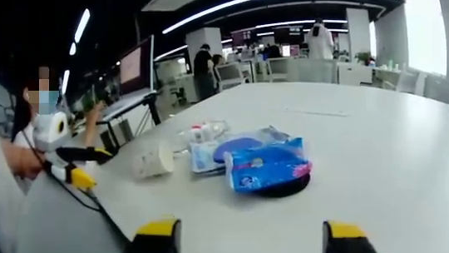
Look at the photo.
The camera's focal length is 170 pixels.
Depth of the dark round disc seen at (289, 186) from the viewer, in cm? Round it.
26 centimeters
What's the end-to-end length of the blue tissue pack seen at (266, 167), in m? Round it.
0.13 meters
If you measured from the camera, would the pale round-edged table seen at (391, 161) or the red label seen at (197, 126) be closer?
the pale round-edged table
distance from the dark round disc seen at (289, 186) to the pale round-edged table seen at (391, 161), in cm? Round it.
24 centimeters
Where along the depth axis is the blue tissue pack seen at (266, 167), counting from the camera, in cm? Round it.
28 centimeters
